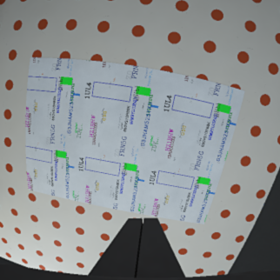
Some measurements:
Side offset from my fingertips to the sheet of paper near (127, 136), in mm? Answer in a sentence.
Taken left-right from the claw, the sheet of paper is located 37 millimeters to the left.
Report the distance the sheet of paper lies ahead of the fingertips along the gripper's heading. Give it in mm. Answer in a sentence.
The remaining forward travel before the fingers are even with the sheet of paper is 194 millimeters.
